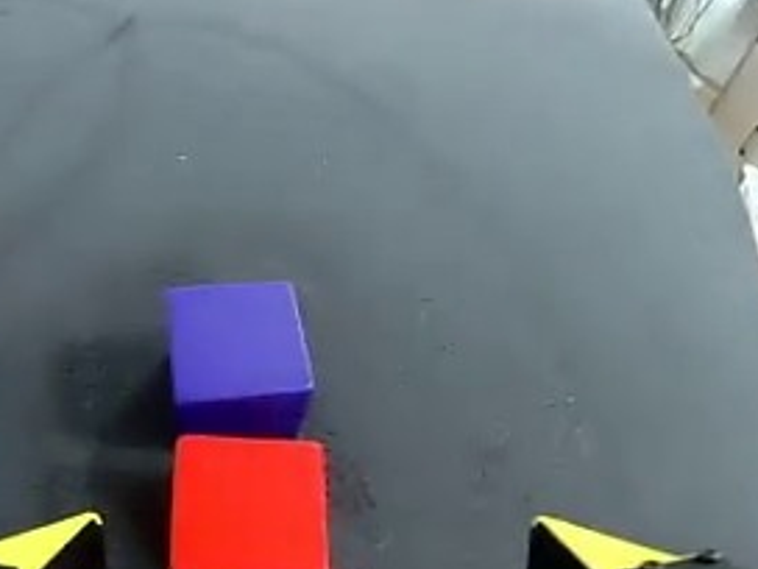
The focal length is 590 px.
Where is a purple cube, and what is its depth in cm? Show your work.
Pixel: (238, 355)
Opposite edges: (168, 359), (310, 359)
Apparent size = 310 − 168 = 142 px
Actual size ≈ 3.2 cm
Depth = focal length × actual size / apparent size = 590 × 3.2 / 142 = 13.3 cm
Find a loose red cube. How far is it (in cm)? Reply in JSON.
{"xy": [252, 511], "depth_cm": 11.1}
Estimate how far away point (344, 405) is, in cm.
16.0
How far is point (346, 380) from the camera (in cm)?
16.5
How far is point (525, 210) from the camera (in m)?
0.22
